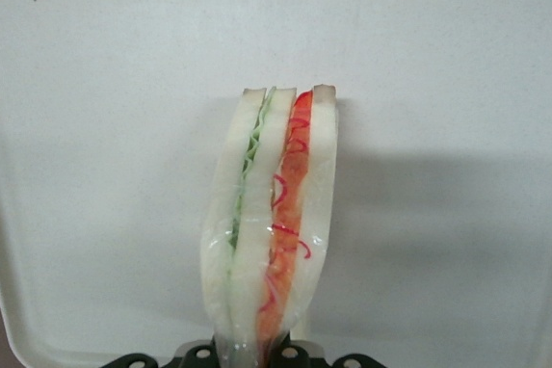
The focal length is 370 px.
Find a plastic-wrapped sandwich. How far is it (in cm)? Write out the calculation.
Position in the image: (265, 235)
Edges: (204, 228), (326, 244)
Apparent size = sqrt((326 - 204)**2 + (244 - 228)**2) = 123 px
Actual size ~ 4.3 cm
Depth = focal length * actual size / apparent size = 370 * 4.3 / 123 = 12.9 cm
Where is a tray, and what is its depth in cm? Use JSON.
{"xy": [113, 73], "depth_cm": 21.4}
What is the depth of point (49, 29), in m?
0.209
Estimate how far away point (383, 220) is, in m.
0.227
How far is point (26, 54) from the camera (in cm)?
21.4
